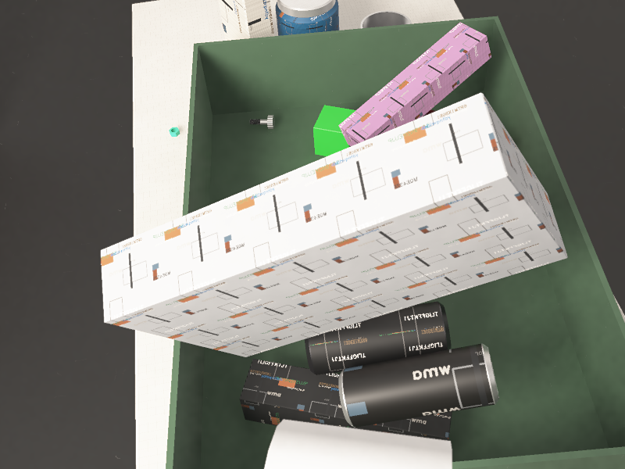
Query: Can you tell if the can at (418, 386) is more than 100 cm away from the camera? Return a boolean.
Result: False
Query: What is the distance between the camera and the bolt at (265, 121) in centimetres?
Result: 101.2
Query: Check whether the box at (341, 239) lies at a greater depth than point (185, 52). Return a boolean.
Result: False
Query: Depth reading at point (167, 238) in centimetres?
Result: 52.9
